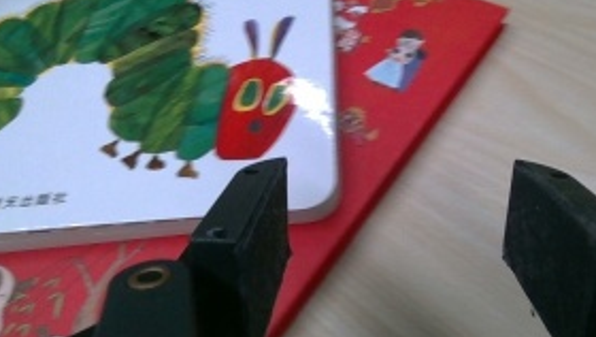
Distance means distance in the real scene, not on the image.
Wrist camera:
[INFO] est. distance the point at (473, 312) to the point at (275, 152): 77 mm
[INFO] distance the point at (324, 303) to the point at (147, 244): 60 mm
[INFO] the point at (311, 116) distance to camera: 153 mm
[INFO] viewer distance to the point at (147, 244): 155 mm
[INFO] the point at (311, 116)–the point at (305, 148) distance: 13 mm
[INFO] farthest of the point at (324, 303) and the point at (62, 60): the point at (62, 60)
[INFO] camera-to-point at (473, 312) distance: 131 mm
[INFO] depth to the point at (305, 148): 147 mm
